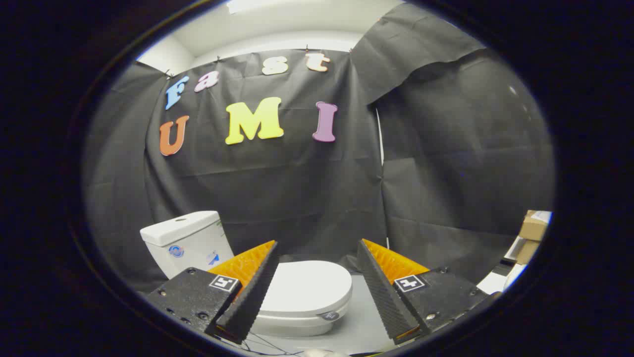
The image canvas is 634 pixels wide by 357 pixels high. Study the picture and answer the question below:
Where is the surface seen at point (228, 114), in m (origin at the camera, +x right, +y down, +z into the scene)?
(-0.644, -0.527, 0.874)

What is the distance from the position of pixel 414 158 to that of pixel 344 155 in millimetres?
487

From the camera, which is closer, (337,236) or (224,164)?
(224,164)

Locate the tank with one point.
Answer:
[186, 241]

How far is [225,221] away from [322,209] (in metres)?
0.74

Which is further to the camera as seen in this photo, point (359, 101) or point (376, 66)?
point (359, 101)

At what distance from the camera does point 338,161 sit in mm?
1092

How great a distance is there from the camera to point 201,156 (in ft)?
2.88

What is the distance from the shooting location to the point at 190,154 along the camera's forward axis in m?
0.85

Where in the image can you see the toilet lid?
[306,285]

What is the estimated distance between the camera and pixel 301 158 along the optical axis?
1.04 metres

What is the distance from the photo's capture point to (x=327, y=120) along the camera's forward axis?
1.02m

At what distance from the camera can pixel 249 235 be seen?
1.03 m

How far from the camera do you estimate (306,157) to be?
1.05m

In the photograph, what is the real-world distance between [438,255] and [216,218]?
102.2 cm

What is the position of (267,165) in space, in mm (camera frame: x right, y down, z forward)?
(-353, -114, 994)

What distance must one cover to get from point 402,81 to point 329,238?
130.4 cm

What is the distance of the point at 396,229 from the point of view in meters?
0.85
